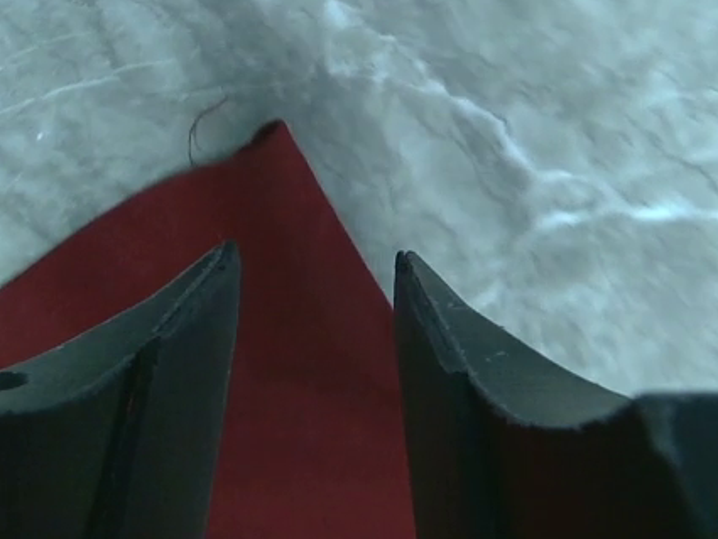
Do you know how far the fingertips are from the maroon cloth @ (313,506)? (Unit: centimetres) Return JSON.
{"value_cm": 11.9}
